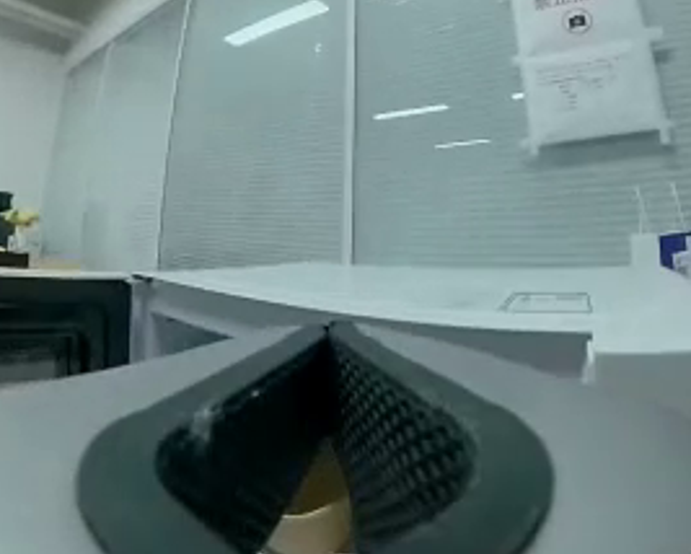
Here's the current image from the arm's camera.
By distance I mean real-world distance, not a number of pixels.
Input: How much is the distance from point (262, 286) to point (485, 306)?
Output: Roughly 168 millimetres.
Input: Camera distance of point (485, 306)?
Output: Looks like 212 millimetres.
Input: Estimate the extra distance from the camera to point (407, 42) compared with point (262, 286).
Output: Around 662 millimetres deeper.
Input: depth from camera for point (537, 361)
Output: About 169 millimetres from the camera.
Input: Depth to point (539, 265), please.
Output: The depth is 877 millimetres.
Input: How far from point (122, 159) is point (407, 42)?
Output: About 1728 millimetres.
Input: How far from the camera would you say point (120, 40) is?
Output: Maybe 2051 millimetres.
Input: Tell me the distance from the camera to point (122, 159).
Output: Its depth is about 1932 millimetres.
